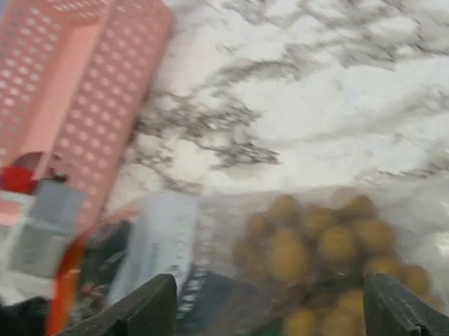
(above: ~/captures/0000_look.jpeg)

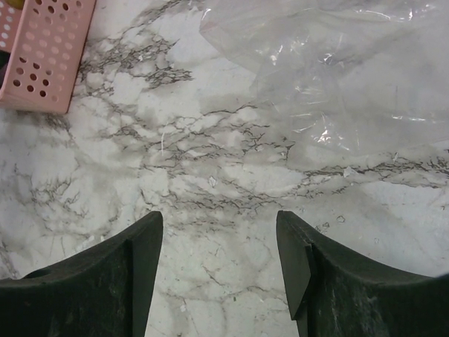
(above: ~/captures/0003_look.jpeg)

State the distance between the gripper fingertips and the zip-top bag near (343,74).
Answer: 170 mm
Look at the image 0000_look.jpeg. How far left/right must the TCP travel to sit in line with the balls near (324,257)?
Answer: 29 mm to the right
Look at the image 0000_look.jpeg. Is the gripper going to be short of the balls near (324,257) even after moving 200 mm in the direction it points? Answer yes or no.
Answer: no
